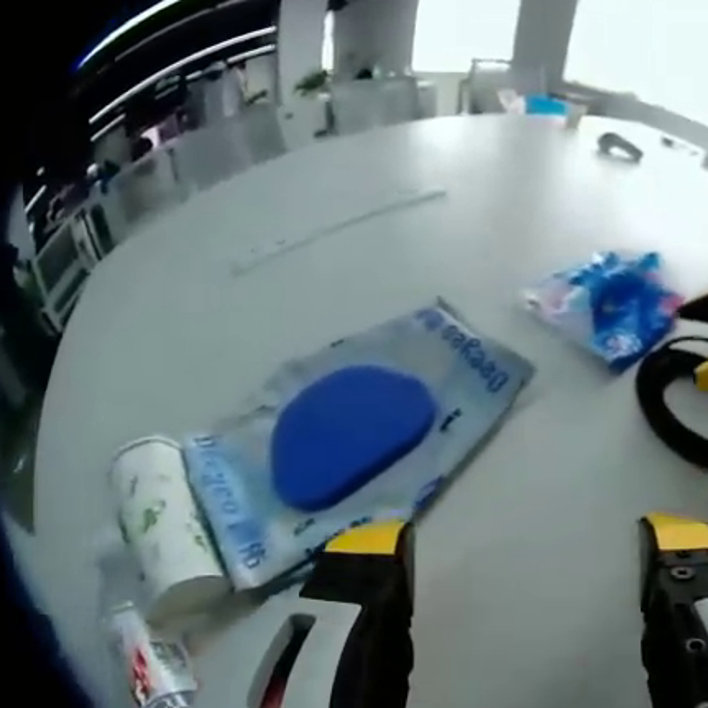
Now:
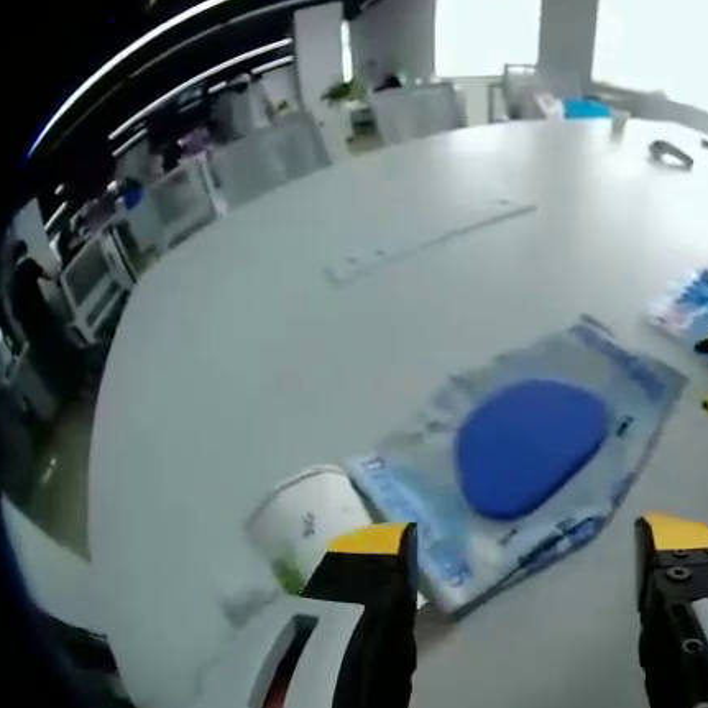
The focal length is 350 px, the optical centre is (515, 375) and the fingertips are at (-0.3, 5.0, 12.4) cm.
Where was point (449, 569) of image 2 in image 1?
[246, 550]
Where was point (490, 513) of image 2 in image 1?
[291, 500]
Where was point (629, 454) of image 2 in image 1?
[446, 453]
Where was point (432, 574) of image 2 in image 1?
[228, 552]
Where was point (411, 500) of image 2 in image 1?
[227, 479]
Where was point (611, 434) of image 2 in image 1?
[434, 429]
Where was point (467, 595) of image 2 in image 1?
[260, 578]
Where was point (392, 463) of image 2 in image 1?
[221, 443]
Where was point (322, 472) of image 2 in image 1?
[153, 441]
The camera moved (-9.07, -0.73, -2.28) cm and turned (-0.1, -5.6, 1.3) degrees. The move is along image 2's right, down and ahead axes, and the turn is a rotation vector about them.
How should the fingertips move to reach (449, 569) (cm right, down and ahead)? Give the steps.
Match in image 1: (246, 550)
Lens distortion: too large to triangulate
Depth ~ 16.0 cm
Right of the camera ~ -3.5 cm
Down from the camera ~ 10.1 cm
From the fingertips = (right, down, depth) - fingertips = (-3.5, 10.1, 16.0) - (-0.3, 5.0, 12.4) = (-3.2, 5.1, 3.6) cm
Between the fingers? no
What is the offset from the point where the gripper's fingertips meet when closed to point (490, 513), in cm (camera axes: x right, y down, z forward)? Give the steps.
Match in image 1: (291, 500)
Lens distortion: too large to triangulate
Depth ~ 18.5 cm
Right of the camera ~ -1.4 cm
Down from the camera ~ 7.7 cm
From the fingertips = (right, down, depth) - fingertips = (-1.4, 7.7, 18.5) - (-0.3, 5.0, 12.4) = (-1.1, 2.7, 6.1) cm
Between the fingers? no
